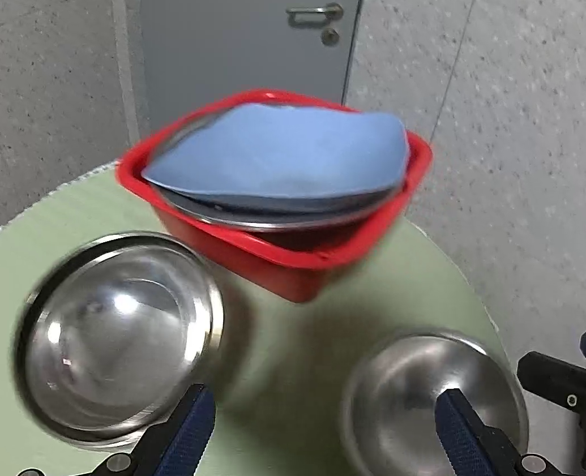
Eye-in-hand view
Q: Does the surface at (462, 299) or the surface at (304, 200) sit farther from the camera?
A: surface at (462, 299)
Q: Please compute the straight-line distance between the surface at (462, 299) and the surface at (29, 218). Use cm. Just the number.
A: 52.5
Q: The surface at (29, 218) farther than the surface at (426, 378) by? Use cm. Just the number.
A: 15.2
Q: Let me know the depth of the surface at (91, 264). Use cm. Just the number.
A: 23.5
